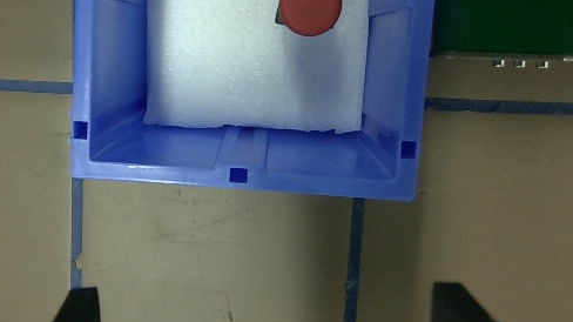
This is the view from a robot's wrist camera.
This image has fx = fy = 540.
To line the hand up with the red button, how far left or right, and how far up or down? 42 mm to the right / 100 mm up
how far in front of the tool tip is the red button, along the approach around 181 mm
